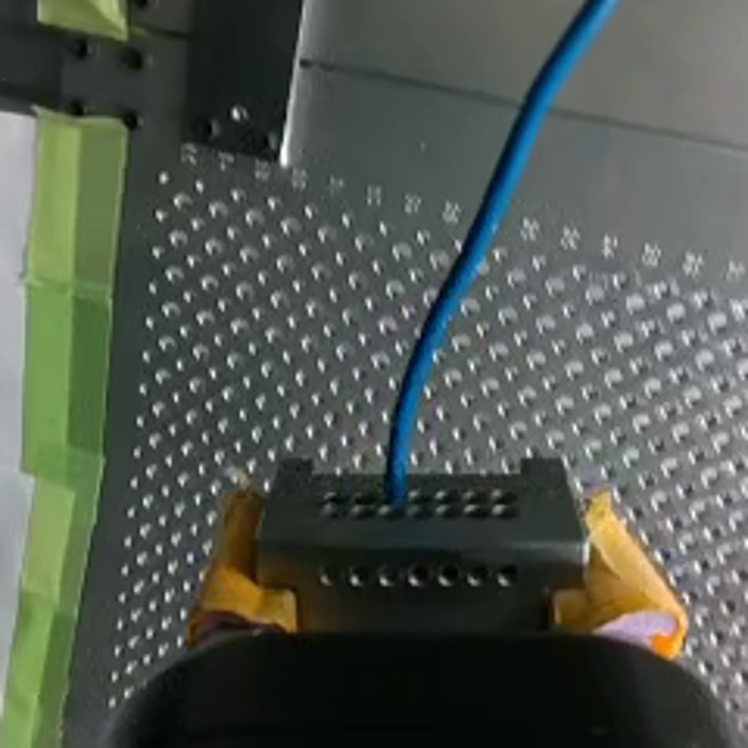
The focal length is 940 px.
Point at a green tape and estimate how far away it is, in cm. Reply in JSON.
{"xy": [79, 144], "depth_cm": 49.5}
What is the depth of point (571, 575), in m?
0.117
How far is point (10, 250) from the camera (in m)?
0.523
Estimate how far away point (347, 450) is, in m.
0.521
